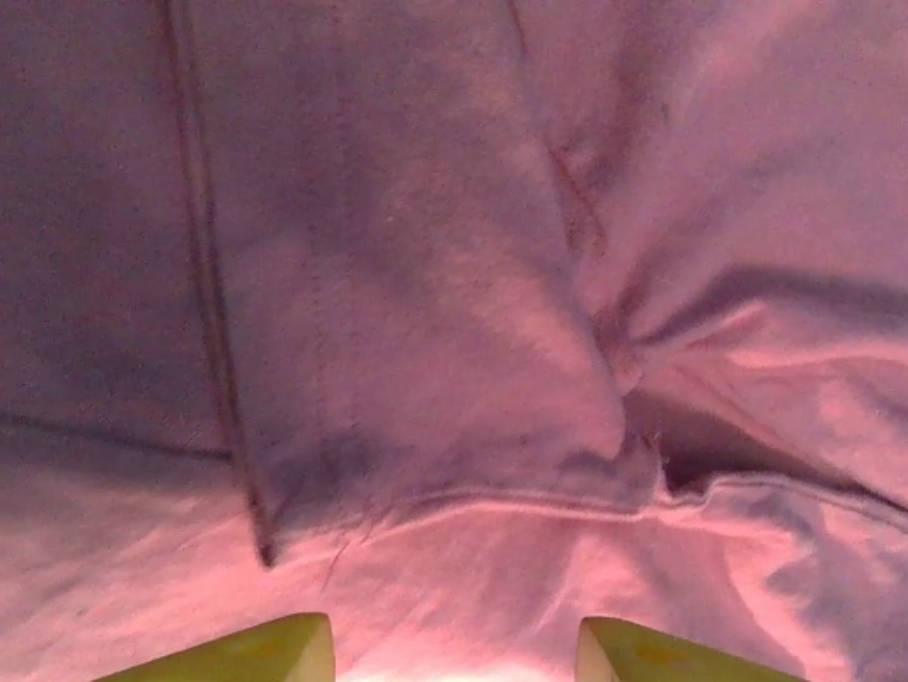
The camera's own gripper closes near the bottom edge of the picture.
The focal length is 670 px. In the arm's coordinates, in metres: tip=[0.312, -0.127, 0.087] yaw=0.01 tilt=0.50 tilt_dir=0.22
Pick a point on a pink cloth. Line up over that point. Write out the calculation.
Pink cloth: at (598, 319)
Spot straight below the gripper: (350, 514)
Error right in the picture ≈ 0.071 m
Error up in the picture ≈ 0.027 m
Picture right, in the arm's axes = (cos(yaw), sin(yaw)) = (cos(0.01), sin(0.01)) = (1.000, 0.010)
Picture up, in the arm's axes = (-sin(yaw), cos(yaw)) = (-0.010, 1.000)
Move = error right × picture right + error up × picture up = 0.071 × (1.000, 0.010) + 0.027 × (-0.010, 1.000) = (0.071, 0.028) m
Goal = tip + move = (0.312, -0.127) + (0.071, 0.028) = (0.383, -0.099) m
Length of the move = √(0.071² + 0.028²) = 0.076 m
Lined up already (within 0.02 m)? 0.076 ≥ 0.02, so no
